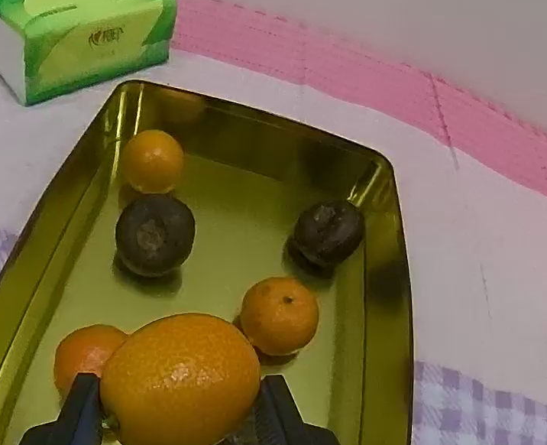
**Depth estimate for point (80, 212), please.**
24.2 cm

**Would you say point (163, 352) sits under 20 cm away from the camera?**
yes

**is point (381, 439) more distant from the lens than point (312, 357)**
no

**If you stretched a string from point (312, 357) straight to point (445, 56), how long would it be?**
43.6 cm

